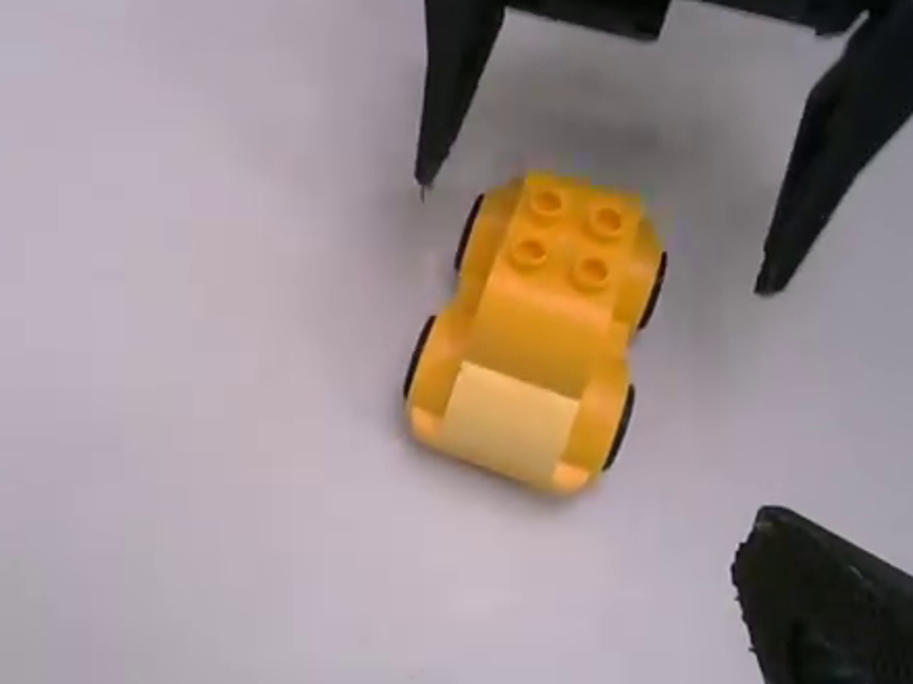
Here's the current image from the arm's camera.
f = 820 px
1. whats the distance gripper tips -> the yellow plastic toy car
4.8 inches
